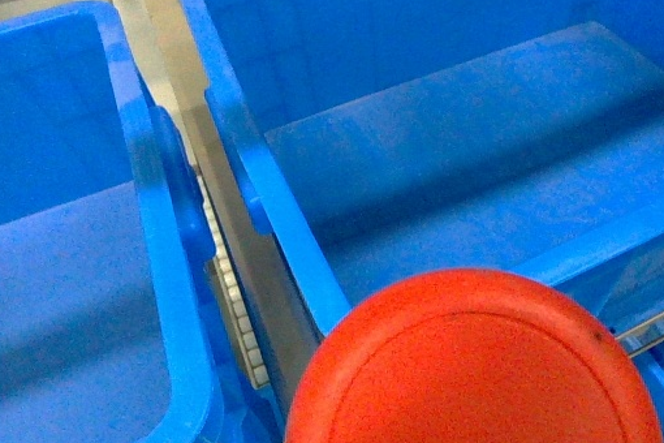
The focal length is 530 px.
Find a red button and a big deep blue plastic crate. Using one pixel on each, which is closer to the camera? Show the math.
Red button: at (471, 400), depth ≈ 6.7 cm
Big deep blue plastic crate: at (112, 413), depth ≈ 35.5 cm
Depths: 6.7 < 35.5
Closer to the camera: red button
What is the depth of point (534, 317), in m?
0.069
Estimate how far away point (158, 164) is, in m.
0.262
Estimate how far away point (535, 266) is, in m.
0.213
